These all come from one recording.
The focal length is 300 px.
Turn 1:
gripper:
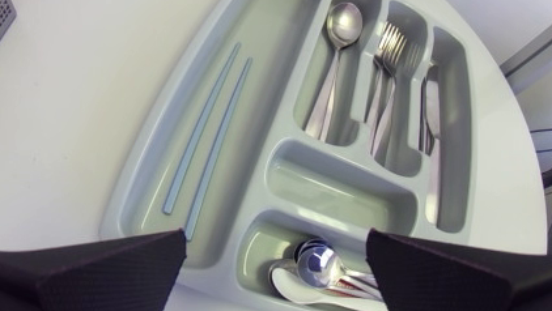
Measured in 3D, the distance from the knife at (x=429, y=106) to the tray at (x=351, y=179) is 6.8 inches.
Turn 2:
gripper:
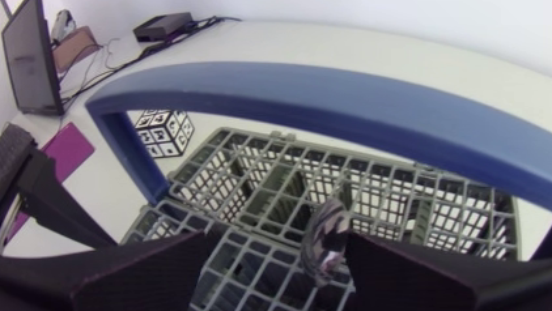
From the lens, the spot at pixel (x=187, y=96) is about 3.4 inches away.
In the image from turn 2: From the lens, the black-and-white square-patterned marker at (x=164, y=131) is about 15.1 inches away.
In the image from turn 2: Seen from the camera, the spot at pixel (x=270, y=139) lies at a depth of 8.2 inches.
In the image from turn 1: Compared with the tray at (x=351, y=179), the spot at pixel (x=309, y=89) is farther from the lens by 2.0 inches.
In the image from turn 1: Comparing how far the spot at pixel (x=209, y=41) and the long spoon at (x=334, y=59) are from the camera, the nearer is the spot at pixel (x=209, y=41).
